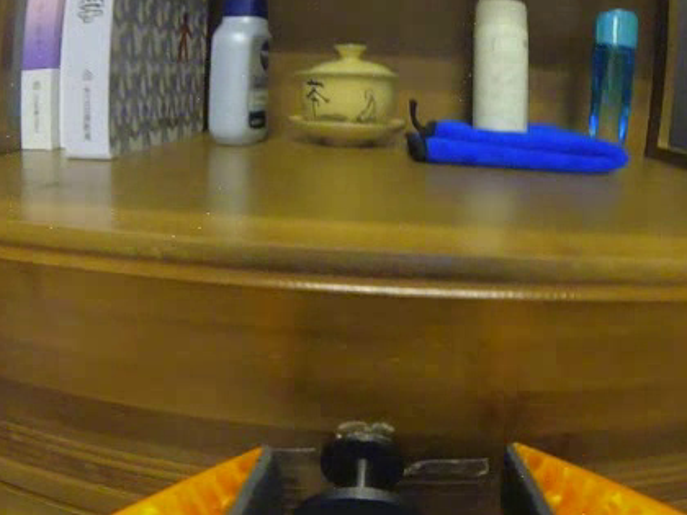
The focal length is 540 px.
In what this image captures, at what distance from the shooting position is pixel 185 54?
385 millimetres

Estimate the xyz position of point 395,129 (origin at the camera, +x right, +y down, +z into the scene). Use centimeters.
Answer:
(3.6, -10.6, 37.6)

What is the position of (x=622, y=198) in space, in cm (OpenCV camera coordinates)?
(13.9, -3.3, 24.2)

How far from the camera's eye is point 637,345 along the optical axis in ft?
0.483

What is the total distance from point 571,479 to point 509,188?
0.170 metres

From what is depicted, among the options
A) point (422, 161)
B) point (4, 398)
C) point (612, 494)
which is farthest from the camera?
point (422, 161)

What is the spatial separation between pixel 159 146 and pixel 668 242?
1.074 feet

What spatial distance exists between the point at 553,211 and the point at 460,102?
0.287m

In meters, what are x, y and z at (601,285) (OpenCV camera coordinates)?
(0.076, 0.010, 0.147)

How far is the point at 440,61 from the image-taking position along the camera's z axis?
0.448m

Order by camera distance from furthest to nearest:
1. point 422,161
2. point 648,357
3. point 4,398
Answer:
point 422,161 > point 4,398 > point 648,357

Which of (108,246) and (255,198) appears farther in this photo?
(255,198)

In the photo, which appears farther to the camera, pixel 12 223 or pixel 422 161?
pixel 422 161

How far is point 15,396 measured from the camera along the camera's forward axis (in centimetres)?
17.5

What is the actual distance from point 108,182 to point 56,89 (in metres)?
0.156

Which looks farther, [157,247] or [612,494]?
[157,247]

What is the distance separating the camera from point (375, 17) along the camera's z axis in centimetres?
43.9

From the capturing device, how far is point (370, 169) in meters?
0.291

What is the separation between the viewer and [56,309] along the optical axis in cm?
16.0

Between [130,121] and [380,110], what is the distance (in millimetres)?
174

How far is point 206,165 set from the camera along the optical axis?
0.934 feet

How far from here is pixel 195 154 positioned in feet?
1.058

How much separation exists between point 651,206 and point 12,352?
28.4cm
